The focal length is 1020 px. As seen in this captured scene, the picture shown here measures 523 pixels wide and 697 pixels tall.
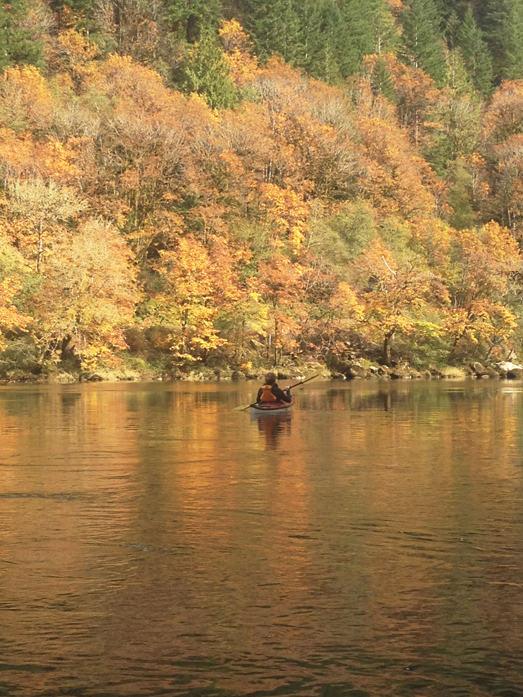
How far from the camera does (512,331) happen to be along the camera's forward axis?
72382 mm

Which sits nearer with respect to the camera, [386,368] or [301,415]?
[301,415]

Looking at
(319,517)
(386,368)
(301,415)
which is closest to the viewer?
(319,517)

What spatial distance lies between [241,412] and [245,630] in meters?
26.1

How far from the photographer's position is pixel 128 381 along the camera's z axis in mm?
60046

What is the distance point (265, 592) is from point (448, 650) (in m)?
2.49

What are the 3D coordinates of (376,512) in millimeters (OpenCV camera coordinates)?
(1727, 2461, 15222)

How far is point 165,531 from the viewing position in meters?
13.8

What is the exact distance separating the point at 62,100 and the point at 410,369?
106ft

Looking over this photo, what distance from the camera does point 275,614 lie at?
9663mm

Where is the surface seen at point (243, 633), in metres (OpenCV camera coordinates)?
(-0.16, 2.54, 9.06)

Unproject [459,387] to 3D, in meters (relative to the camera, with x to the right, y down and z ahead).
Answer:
(10.55, 2.08, 54.16)

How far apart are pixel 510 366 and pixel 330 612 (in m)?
63.6

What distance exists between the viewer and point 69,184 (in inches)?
2631

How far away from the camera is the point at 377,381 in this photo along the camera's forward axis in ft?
199

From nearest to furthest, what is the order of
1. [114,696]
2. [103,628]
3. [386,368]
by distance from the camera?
[114,696] → [103,628] → [386,368]

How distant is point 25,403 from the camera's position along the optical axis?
3911 centimetres

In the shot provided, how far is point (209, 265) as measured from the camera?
215 ft

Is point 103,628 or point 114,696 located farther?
point 103,628

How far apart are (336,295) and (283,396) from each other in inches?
1376

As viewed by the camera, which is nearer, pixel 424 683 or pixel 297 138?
pixel 424 683

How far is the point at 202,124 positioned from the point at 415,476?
2319 inches

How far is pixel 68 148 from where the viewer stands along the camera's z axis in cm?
6801
